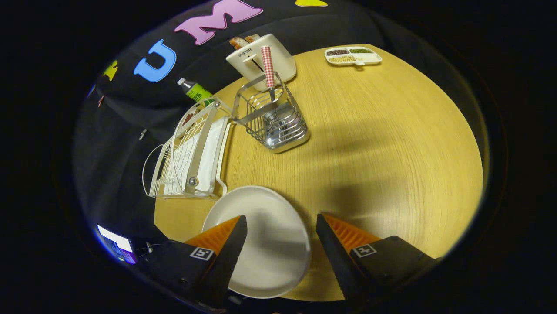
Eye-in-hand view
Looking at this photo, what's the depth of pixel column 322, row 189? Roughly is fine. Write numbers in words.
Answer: One hundred sixty-seven millimetres.
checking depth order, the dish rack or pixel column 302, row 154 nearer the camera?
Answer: Pixel column 302, row 154.
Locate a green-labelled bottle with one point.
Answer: column 196, row 91
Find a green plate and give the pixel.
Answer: Not in view.
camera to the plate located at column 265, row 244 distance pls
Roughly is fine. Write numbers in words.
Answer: One hundred sixty-one millimetres.
